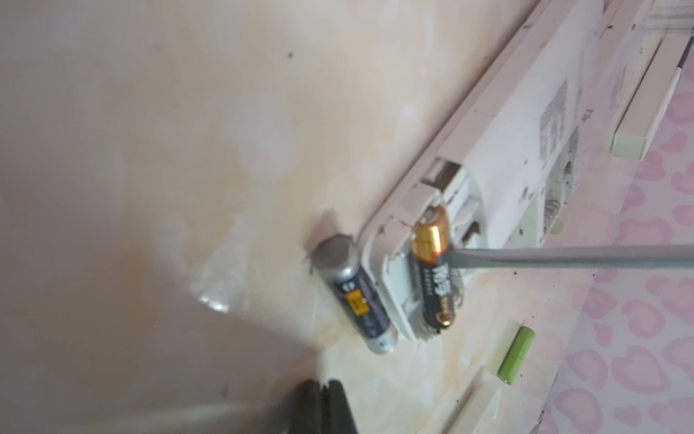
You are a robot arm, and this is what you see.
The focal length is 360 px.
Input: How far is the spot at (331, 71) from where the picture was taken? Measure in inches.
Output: 2.7 inches
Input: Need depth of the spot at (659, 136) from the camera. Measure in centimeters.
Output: 70.1 centimeters
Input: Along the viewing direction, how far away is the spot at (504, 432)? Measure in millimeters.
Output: 405 millimeters
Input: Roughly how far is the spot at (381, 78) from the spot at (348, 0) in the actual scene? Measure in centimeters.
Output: 1.8 centimeters
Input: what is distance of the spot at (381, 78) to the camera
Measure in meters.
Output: 0.080 meters
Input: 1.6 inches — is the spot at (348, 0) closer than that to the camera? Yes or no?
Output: No
